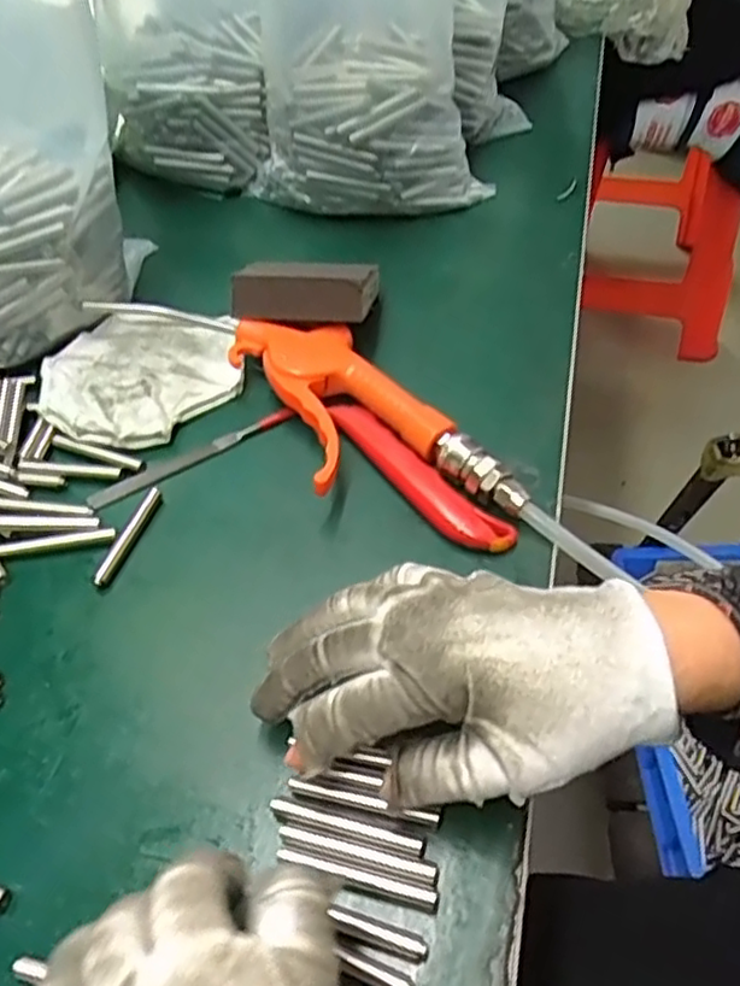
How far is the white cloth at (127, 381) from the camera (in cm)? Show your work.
Edge pixels: (40, 375), (242, 391)
Physical size ~ 11.7 cm
Size in pixels = sqrt((242 - 40)**2 + (391 - 375)**2) = 203 px
Focal length ~ 770 px
Distance from the camera = focal length * physical size / size in pixels = 770 * 11.7 / 203 = 44.4 cm
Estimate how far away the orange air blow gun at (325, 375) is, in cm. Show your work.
Edge pixels: (85, 304), (527, 500)
Physical size ~ 26.1 cm
Size in pixels = sqrt((527 - 85)**2 + (500 - 304)**2) = 484 px
Distance from the camera = focal length * physical size / size in pixels = 770 * 26.1 / 484 = 41.5 cm
